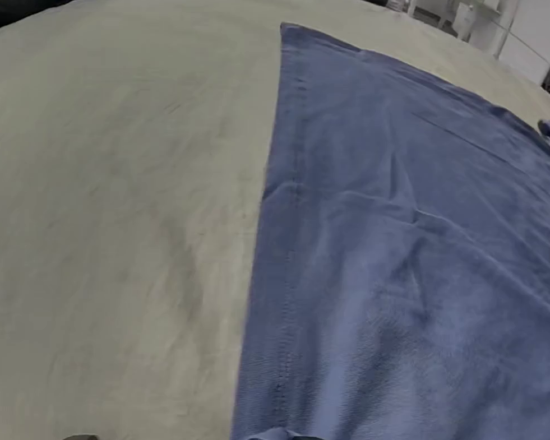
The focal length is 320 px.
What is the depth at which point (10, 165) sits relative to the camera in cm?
15.8

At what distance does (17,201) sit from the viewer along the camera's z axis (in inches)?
5.53

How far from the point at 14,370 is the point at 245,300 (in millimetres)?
110

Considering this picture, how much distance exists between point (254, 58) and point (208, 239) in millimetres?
220

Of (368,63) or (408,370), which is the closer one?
(408,370)

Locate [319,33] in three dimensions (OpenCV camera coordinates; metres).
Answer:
(0.070, -0.246, 0.385)

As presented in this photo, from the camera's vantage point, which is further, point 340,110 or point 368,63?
point 368,63

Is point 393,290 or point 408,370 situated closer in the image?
point 408,370

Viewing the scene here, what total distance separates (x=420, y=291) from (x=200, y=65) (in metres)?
0.249

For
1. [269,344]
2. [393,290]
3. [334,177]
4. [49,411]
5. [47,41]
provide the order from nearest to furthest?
[49,411]
[269,344]
[393,290]
[334,177]
[47,41]

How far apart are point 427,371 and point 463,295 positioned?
0.066 meters

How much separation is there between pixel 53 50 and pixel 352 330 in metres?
0.431

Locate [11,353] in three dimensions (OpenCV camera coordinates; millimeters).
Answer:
(-111, 52, 94)

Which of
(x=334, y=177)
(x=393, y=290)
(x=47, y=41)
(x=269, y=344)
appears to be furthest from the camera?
(x=47, y=41)

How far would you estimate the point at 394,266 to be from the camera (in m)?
0.194

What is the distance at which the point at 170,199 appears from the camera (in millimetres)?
157

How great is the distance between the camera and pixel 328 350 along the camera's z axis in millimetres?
157

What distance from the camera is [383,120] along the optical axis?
254 millimetres

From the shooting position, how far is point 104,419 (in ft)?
0.300

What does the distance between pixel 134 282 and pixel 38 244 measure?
5.7 centimetres

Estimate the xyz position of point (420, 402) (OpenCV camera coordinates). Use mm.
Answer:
(88, 94, 150)

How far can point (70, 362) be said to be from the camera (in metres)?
0.100

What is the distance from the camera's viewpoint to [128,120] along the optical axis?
196mm
